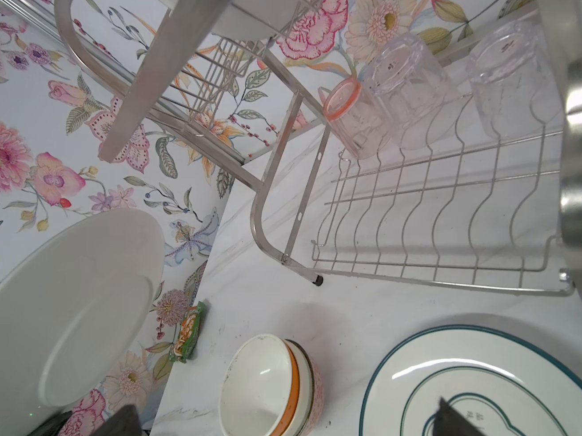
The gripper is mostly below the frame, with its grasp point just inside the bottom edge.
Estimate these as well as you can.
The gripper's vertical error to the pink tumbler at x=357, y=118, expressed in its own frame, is 0.06 m up.
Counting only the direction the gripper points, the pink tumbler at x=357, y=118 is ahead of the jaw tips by 0.35 m.
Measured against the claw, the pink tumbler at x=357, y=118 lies right.
